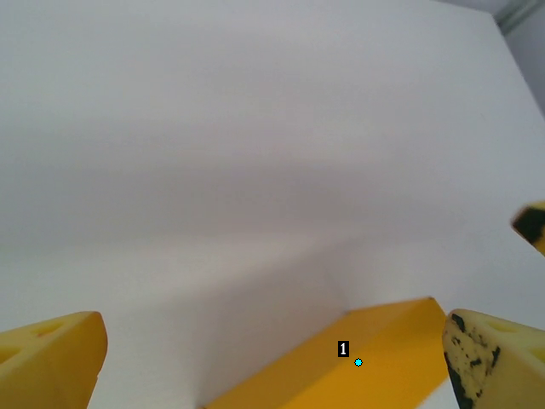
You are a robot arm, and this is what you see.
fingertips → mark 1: 13.4 centimeters
